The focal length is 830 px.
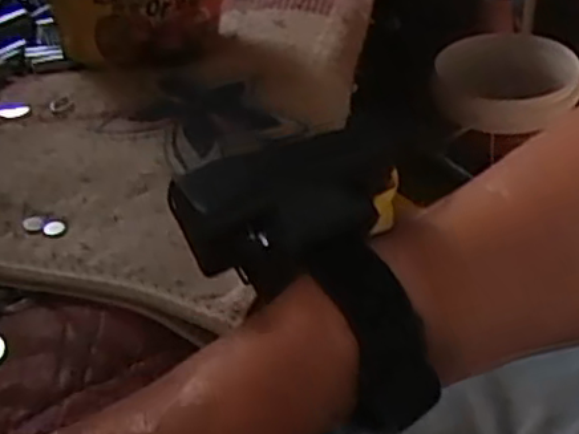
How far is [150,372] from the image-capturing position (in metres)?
0.36

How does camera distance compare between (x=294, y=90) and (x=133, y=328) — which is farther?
(x=294, y=90)

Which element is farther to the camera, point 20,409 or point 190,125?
point 190,125

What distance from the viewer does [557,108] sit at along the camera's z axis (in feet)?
3.61

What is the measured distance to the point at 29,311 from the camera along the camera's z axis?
14.94 inches

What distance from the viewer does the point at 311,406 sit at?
0.735ft

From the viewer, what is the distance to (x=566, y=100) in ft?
3.61

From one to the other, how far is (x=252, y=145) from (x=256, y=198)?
0.784 ft

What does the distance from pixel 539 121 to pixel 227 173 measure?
92.4 centimetres

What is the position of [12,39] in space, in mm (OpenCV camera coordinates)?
(-210, -135, 626)

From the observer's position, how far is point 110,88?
20.91 inches

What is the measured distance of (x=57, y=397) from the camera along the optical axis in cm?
34.2

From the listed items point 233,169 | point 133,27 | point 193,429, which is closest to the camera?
point 193,429

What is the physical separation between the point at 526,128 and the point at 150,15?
68.6 cm

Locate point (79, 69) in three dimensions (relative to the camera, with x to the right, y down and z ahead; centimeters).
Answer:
(-14.4, -10.1, 56.6)

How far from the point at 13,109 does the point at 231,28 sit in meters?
0.18

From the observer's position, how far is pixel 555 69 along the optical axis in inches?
46.83

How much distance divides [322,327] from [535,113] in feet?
3.05

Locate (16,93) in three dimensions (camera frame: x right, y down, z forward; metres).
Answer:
(-0.181, -0.082, 0.550)

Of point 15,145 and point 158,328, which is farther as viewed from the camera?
point 15,145

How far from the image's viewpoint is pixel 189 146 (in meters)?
0.47

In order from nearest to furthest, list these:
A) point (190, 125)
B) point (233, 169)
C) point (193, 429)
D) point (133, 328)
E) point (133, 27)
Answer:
point (193, 429) → point (233, 169) → point (133, 328) → point (190, 125) → point (133, 27)

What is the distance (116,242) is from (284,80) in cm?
19.1
